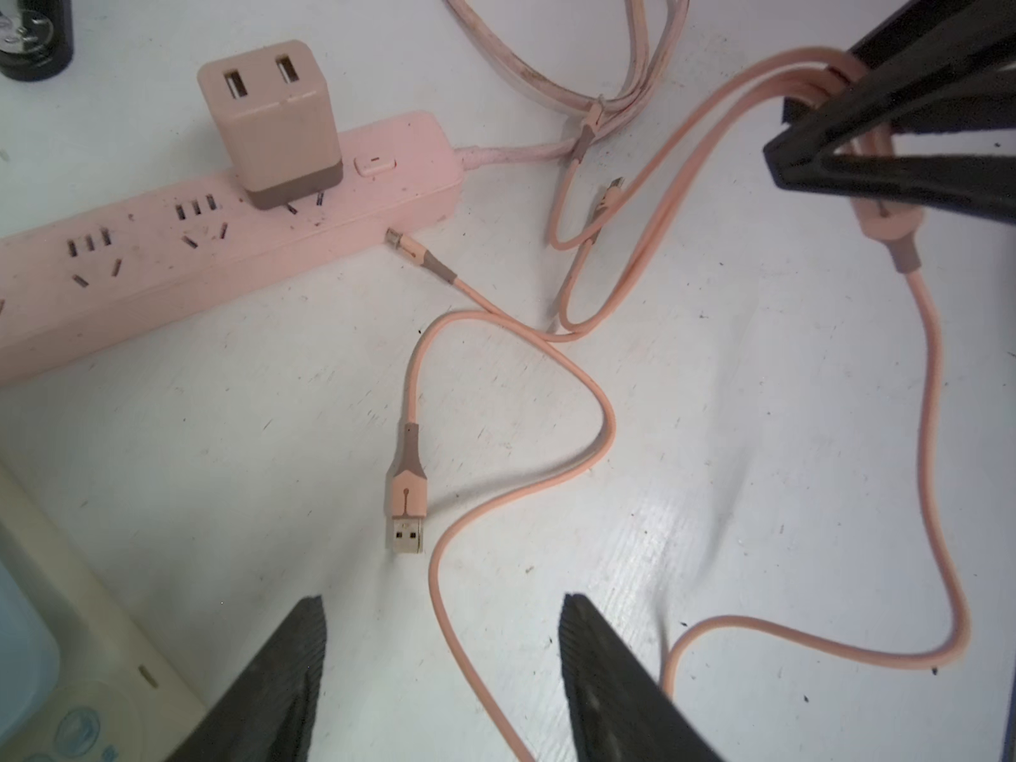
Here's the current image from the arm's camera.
Question: Is the width of the charger located at (274, 126) above 90 mm? Write 1 for yes and 0 for no.
Answer: 0

Question: depth from camera for the USB plug located at (407, 521)
Answer: 178 mm

Question: How far does the charger located at (274, 126) lie from the point of view of this shot?
Answer: 152 mm

Question: the depth at the strip located at (141, 264)?
Answer: 171 mm

